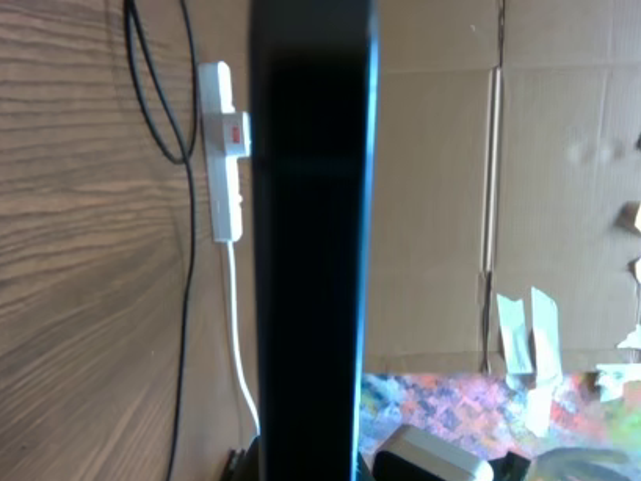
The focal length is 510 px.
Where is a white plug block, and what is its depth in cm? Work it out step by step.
Position in the image: (226, 122)
Edge pixels: (219, 63), (237, 241)
Apparent size = √((237 − 219)² + (241 − 63)²) = 179 px
Physical size ≈ 20.6 cm
Depth = focal length × physical size ÷ apparent size = 510 × 20.6 ÷ 179 = 58.7 cm
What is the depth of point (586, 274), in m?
0.998
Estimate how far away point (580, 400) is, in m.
1.074
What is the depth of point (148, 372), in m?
0.409
